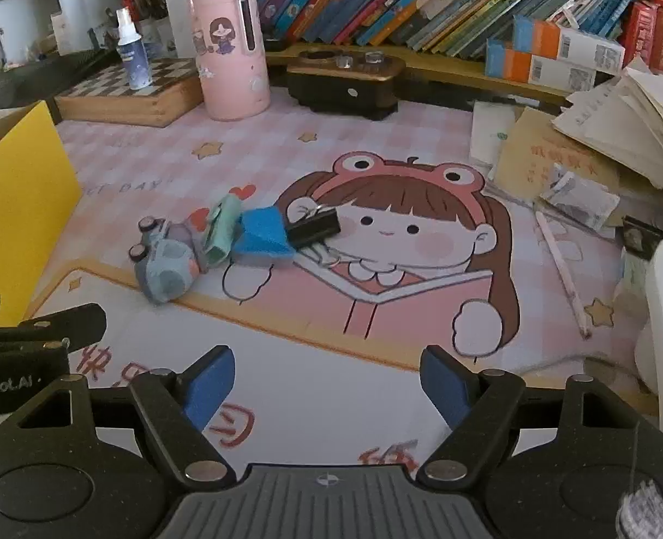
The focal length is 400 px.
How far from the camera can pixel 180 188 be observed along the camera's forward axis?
1.204ft

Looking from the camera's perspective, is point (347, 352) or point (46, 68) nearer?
point (347, 352)

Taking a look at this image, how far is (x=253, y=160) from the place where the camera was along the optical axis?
1.288 ft

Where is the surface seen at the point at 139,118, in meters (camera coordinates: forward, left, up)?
(0.471, 0.253, 0.197)

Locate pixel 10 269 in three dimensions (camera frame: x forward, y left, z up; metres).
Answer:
(0.251, 0.255, -0.003)

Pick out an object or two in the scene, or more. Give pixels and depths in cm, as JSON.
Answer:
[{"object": "grey-blue toy car", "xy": [165, 264], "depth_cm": 24.7}, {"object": "black binder clip", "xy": [314, 225], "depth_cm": 29.3}, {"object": "blue wedge-shaped block", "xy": [263, 234], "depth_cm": 27.9}, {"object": "yellow cardboard box", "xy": [7, 198], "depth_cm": 24.9}, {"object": "mint green tag", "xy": [222, 228], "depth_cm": 28.8}, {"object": "pencil", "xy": [561, 269], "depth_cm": 26.5}]

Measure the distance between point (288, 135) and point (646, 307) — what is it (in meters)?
0.379

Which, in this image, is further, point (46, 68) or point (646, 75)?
point (46, 68)

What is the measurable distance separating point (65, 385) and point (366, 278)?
219 mm

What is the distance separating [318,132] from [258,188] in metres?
0.113

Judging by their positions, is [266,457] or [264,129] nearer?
[266,457]

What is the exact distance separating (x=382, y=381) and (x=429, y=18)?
0.489 m

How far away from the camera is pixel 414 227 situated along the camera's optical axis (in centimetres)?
30.8

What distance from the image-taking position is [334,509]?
50mm

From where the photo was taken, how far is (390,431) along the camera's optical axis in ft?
0.659

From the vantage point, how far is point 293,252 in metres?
0.280

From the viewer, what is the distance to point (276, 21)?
542 mm

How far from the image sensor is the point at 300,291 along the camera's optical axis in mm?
270
